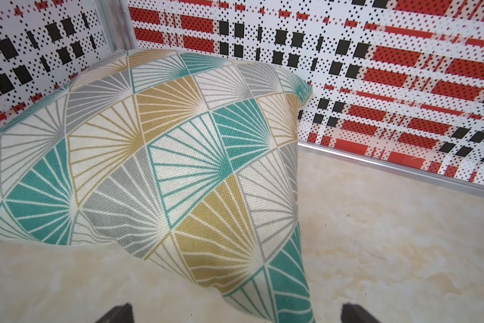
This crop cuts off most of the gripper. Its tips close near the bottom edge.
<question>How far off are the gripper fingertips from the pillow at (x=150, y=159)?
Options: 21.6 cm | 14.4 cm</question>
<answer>14.4 cm</answer>
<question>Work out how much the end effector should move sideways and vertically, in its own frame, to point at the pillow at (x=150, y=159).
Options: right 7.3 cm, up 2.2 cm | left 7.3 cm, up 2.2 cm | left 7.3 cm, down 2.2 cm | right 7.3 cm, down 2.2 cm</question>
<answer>left 7.3 cm, up 2.2 cm</answer>
